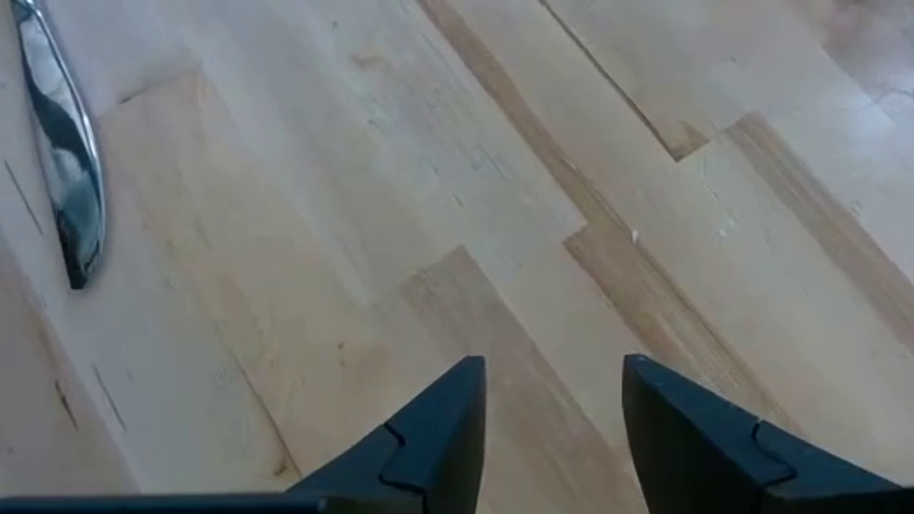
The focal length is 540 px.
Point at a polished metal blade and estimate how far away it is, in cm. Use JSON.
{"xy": [69, 161], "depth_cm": 19.8}
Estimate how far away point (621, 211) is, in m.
0.203
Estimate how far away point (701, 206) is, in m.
0.205
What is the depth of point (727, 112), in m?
0.216
